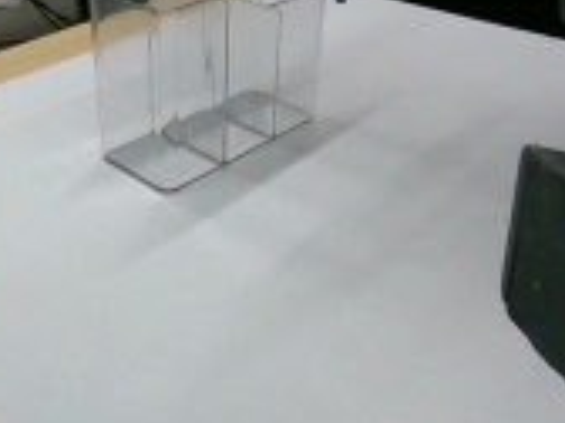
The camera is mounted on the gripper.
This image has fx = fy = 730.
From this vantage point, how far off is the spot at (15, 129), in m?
0.428 m

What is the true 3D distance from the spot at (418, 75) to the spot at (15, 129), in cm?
28.0 cm

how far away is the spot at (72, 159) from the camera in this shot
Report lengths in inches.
15.8 in

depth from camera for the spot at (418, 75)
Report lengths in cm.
52.5 cm

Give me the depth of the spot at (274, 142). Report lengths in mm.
430 mm

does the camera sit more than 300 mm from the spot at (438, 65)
yes

